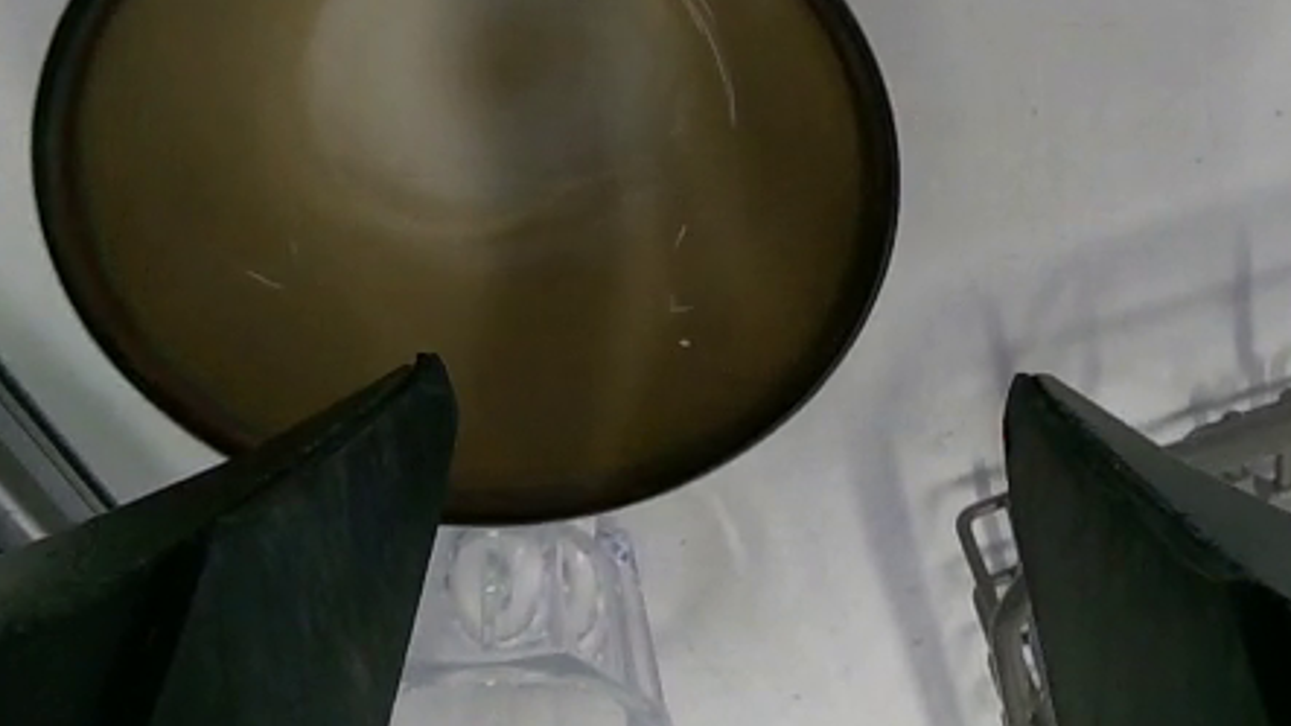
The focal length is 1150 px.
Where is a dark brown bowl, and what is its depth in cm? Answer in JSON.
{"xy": [461, 147], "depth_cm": 20.0}
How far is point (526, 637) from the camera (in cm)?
28.7
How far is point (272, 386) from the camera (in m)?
0.171
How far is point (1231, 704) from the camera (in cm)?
7.6
